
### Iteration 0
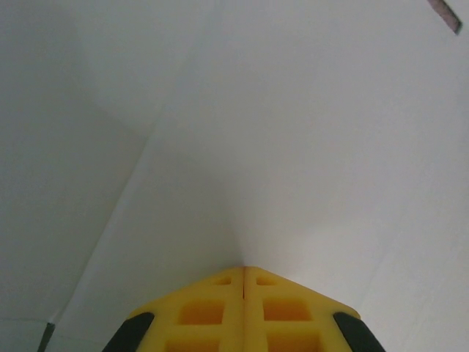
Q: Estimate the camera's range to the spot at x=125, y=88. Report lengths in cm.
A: 7.3 cm

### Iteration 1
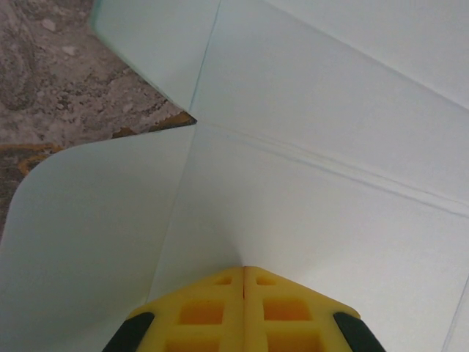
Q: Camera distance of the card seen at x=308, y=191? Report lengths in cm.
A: 9.9 cm
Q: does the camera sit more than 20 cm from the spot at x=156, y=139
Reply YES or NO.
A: NO
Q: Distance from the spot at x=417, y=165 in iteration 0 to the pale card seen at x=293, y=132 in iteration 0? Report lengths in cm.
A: 5.9 cm
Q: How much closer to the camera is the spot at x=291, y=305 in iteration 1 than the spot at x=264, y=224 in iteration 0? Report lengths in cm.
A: 2.4 cm
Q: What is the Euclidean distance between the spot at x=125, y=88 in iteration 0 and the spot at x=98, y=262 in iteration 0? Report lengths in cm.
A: 4.8 cm
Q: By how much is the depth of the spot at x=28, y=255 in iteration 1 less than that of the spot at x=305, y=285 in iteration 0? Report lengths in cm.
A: 3.0 cm
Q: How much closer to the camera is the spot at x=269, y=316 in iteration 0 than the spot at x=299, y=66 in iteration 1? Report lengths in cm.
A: 2.0 cm
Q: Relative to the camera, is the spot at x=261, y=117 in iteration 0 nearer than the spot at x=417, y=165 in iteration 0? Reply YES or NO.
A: YES
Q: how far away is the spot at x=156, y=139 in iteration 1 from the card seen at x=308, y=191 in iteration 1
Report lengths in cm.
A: 5.3 cm
